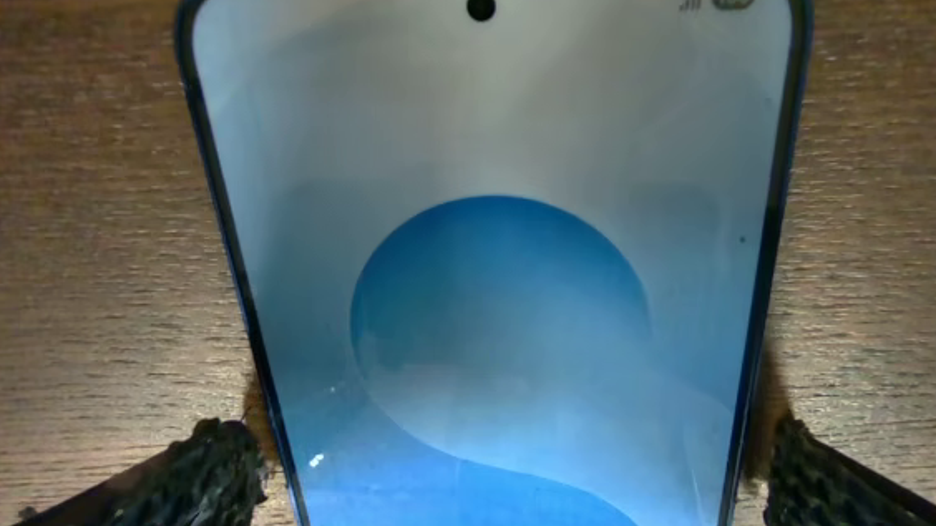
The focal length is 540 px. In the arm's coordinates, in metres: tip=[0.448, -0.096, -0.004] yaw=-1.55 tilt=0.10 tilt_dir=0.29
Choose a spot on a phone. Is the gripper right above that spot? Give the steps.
Phone: pixel (495, 136)
Spot straight below the gripper: (518, 455)
Error right in the image ~ -0.003 m
Error up in the image ~ 0.056 m
Image right, in the arm's axes = (cos(yaw), sin(yaw)) = (cos(-1.55), sin(-1.55)) = (0.021, -1.000)
Image up, in the arm's axes = (-sin(yaw), cos(yaw)) = (1.000, 0.021)
Move = error right * image right + error up * image up = -0.003 * (0.021, -1.000) + 0.056 * (1.000, 0.021) = (0.056, 0.004) m
New position = tip + move = (0.448, -0.096) + (0.056, 0.004) = (0.504, -0.092) m
Length of the move = sqrt(0.056**2 + 0.004**2) = 0.056 m
Lined up (within 0.02 m)? 0.056 >= 0.02, so no
